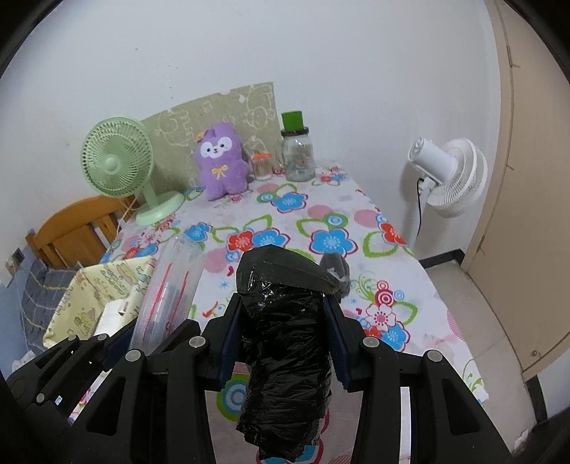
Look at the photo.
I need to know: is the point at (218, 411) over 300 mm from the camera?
no
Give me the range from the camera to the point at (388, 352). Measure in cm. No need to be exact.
about 7 cm
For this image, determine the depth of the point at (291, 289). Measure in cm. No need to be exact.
about 10 cm
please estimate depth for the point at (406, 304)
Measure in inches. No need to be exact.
about 10 in
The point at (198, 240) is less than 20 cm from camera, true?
no
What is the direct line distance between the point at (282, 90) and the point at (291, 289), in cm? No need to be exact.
about 64 cm
